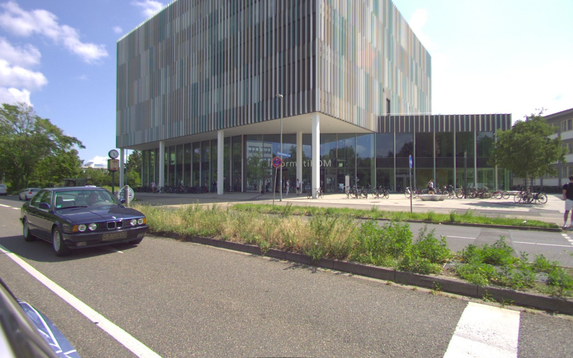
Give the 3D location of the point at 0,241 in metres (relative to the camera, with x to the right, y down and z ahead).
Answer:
(-7.45, 1.62, 7.87)

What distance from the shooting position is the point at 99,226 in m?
6.63

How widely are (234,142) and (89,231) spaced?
41011mm

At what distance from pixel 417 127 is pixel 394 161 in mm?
5229

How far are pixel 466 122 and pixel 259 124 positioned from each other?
26812 millimetres

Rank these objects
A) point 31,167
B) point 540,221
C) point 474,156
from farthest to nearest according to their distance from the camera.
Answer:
1. point 31,167
2. point 474,156
3. point 540,221

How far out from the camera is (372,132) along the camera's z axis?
38396 mm

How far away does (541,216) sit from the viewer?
13.2 metres

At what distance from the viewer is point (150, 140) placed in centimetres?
4764

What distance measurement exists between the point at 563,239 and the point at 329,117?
23.5m

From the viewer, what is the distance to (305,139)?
43753mm

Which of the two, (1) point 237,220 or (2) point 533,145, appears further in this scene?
(2) point 533,145

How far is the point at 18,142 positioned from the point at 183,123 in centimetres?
3371

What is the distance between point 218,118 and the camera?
37.1 meters

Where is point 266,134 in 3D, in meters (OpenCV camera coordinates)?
(-2.11, -5.65, 39.45)

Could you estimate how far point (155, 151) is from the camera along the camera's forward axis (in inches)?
2220

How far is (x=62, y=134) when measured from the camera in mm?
56087

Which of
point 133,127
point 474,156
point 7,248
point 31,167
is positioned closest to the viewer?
point 7,248

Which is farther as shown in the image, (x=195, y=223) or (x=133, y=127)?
(x=133, y=127)

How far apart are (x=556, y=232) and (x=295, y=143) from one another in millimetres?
39163

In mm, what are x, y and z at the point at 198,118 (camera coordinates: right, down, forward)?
(-11236, -7661, 39771)

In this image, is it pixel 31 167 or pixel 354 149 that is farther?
pixel 31 167

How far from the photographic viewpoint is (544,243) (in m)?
7.40
